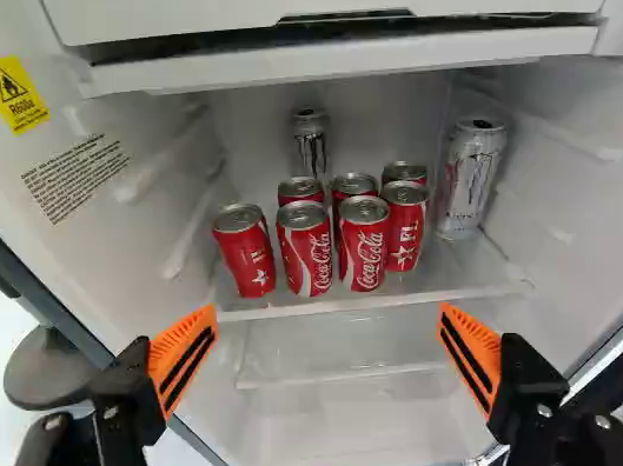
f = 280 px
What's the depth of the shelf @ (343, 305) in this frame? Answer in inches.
12.8 in.
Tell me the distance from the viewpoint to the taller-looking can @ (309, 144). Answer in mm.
414 mm.
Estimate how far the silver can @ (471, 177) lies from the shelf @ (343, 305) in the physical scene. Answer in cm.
21.7 cm.
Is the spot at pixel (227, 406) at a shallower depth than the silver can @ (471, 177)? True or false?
False.
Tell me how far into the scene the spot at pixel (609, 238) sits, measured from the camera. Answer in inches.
8.7 in.
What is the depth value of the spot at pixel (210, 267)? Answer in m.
0.367 m.
